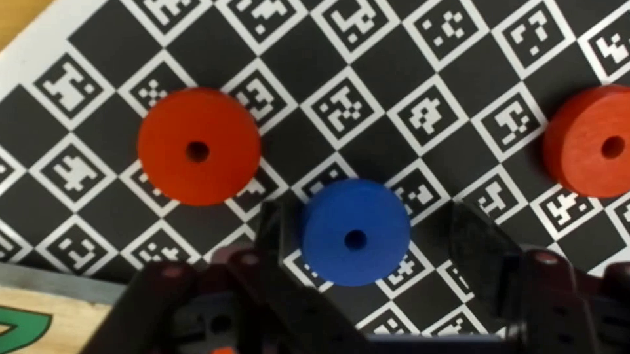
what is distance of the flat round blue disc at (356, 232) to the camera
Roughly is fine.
About 7 inches
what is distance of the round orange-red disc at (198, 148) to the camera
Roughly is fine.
About 6 inches
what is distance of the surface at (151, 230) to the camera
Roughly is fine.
About 6 inches
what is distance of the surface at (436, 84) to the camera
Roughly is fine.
About 6 inches
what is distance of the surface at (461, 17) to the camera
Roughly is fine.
About 6 inches
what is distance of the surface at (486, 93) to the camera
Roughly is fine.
About 6 inches
